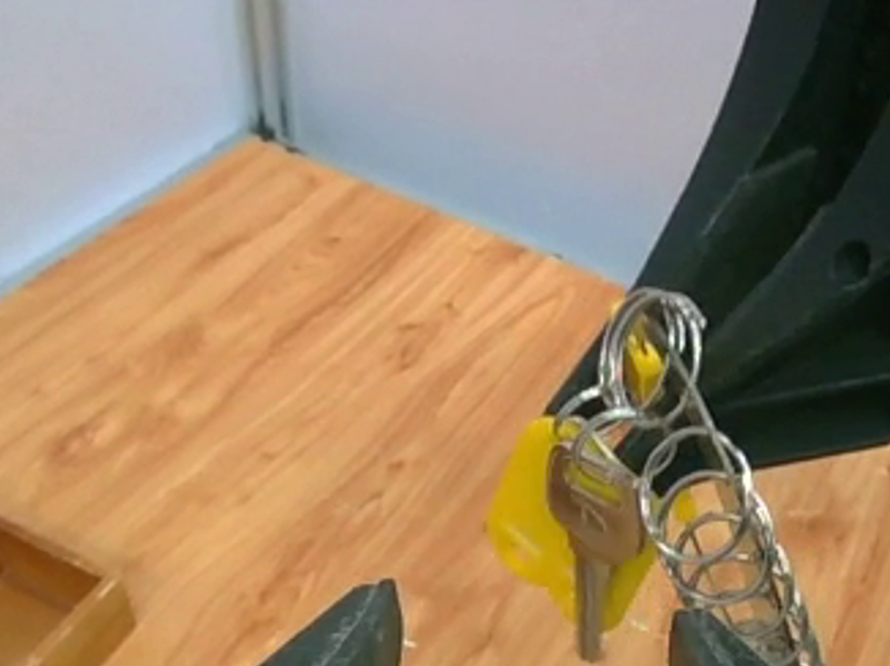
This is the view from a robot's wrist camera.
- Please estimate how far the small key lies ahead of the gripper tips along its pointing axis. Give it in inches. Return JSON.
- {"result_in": 1.6}
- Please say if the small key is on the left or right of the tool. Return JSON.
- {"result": "right"}
